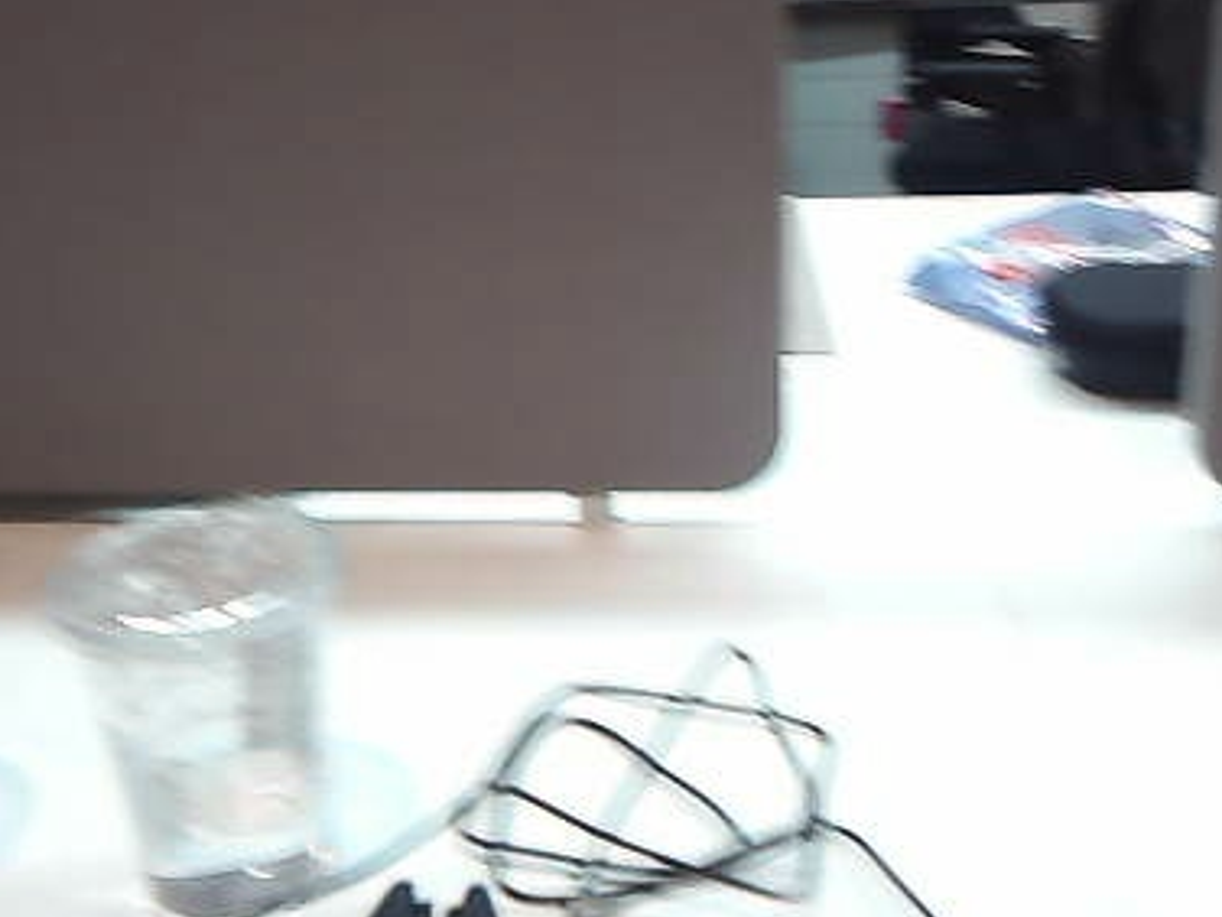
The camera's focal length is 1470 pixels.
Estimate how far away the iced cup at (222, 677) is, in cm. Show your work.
True size: about 14.0 cm
Edges: (162, 513), (301, 888)
Apparent size = sqrt((301 - 162)^2 + (888 - 513)^2) = 400 px
Distance from the camera = focal length * true size / apparent size = 1470 * 14.0 / 400 = 51.5 cm
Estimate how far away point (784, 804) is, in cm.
56.1
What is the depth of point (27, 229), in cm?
74.7
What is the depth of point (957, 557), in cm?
74.3
